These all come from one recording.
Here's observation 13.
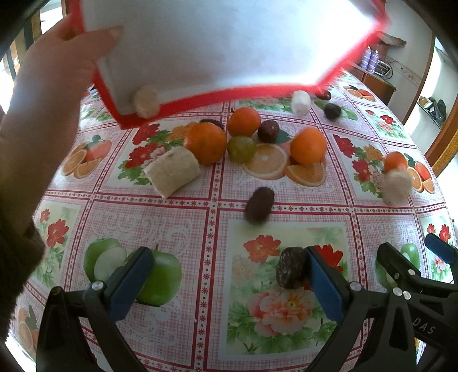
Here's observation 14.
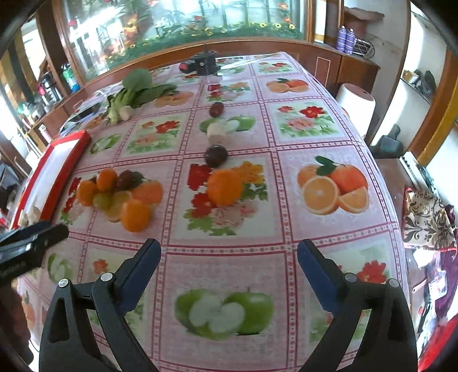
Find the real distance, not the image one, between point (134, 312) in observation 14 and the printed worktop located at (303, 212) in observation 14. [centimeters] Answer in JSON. {"value_cm": 19.9}
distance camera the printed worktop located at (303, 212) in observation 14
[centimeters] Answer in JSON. {"value_cm": 16.3}
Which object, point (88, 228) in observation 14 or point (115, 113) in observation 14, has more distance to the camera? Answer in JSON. {"value": "point (115, 113) in observation 14"}
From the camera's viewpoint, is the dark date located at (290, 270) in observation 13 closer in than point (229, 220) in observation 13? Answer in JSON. {"value": true}
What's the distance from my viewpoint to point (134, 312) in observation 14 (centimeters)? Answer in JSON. {"value_cm": 12.5}
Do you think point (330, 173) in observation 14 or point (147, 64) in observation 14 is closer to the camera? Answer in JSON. {"value": "point (330, 173) in observation 14"}
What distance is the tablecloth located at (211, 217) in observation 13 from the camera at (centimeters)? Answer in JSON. {"value_cm": 12.7}
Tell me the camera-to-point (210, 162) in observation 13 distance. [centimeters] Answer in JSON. {"value_cm": 14.1}
